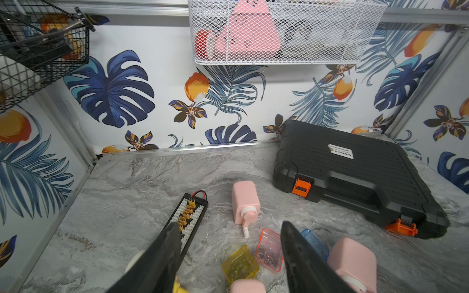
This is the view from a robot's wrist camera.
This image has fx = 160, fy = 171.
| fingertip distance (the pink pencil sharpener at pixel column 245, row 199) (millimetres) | 274 |
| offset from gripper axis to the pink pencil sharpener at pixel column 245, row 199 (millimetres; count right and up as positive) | [30, -185] |
